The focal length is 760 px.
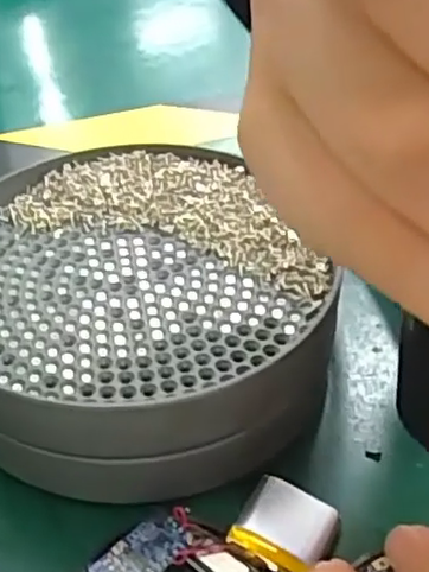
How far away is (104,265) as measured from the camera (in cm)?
22.2

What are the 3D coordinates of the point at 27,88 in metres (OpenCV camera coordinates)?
(-0.210, -0.221, 0.843)

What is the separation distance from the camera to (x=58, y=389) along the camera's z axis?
0.604 feet

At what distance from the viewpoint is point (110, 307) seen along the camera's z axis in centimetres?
20.7

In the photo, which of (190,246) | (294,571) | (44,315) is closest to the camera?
(294,571)

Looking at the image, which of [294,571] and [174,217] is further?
[174,217]

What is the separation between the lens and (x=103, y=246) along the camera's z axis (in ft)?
0.751

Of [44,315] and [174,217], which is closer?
[44,315]

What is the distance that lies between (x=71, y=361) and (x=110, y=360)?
0.033 feet

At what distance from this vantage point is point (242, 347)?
0.195 meters

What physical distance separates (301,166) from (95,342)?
0.099 metres

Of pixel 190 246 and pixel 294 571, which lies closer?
pixel 294 571

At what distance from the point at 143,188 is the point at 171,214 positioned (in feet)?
0.047

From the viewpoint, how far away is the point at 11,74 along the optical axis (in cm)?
82.4

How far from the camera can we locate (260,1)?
12.5cm

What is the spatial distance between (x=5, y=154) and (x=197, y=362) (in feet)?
0.612

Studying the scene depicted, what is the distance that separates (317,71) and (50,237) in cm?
14.1

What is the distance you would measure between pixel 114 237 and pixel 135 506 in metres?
0.083

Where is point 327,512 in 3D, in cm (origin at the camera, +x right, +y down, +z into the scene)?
(2.6, 5.4, 18.2)

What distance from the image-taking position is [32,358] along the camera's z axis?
0.631ft

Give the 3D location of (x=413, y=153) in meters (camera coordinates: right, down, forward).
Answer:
(0.023, -0.015, 0.092)

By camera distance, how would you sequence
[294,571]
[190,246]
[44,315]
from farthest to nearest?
1. [190,246]
2. [44,315]
3. [294,571]

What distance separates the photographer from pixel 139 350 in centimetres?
19.4
